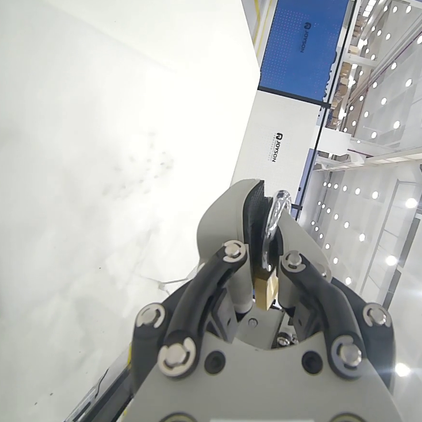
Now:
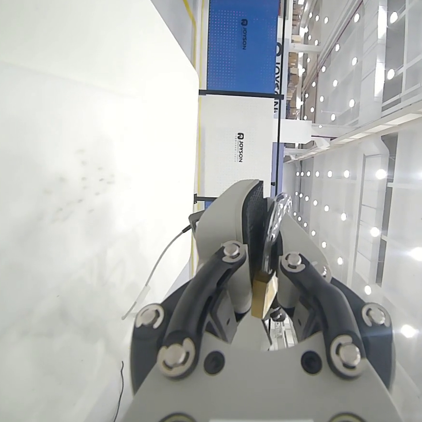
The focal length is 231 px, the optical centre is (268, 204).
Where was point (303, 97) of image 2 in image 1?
[347, 109]
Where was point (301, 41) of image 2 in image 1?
[357, 53]
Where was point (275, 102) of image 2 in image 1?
[321, 109]
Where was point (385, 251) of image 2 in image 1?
[397, 283]
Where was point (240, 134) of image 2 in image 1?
[279, 134]
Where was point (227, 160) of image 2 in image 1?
[261, 157]
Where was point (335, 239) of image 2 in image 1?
[348, 258]
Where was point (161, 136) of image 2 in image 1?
[217, 128]
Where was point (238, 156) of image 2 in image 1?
[273, 155]
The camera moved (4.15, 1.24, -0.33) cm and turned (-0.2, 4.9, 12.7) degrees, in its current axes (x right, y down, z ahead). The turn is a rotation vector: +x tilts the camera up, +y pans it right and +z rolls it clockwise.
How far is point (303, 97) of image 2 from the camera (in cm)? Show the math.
In image 1: (347, 109)
Lens distortion: small
Without the rotation = (347, 109) rotated by (0.2, -4.9, -12.7) degrees = (304, 97)
Parallax in x = 304 - 303 = 1 px, too small to triangulate
Estimated depth ≈ 651.3 cm
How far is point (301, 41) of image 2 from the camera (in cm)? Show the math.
In image 1: (357, 53)
Lens distortion: too large to triangulate
Estimated depth ≈ 591.4 cm
